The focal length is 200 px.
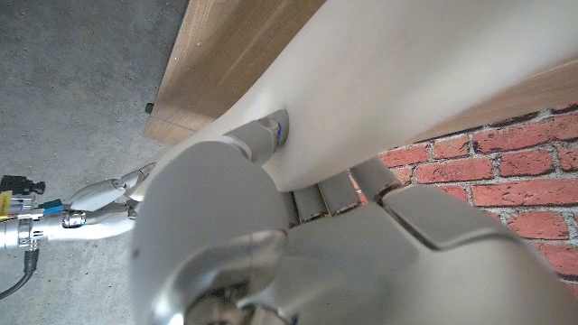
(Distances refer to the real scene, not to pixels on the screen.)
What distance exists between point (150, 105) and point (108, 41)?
0.401 metres

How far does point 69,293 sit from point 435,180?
1180 millimetres

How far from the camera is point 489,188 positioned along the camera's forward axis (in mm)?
532

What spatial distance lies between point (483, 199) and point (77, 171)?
1.254 m

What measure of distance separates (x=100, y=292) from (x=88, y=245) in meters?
0.149

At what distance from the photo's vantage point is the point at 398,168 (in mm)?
717

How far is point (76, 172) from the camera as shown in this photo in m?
0.690

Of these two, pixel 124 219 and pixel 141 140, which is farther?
pixel 141 140

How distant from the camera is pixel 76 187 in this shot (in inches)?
26.96

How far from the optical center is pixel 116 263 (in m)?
0.707

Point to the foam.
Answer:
(406,73)

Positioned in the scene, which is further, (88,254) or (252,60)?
(88,254)

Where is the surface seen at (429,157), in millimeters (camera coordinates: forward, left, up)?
(652, -469, 31)

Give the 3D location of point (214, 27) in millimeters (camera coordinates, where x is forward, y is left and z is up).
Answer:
(355, 124, 228)

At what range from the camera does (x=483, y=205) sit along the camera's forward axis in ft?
1.747

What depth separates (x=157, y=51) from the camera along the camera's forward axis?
3.029 feet

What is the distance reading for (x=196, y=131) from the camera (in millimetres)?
748

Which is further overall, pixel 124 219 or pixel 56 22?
pixel 56 22
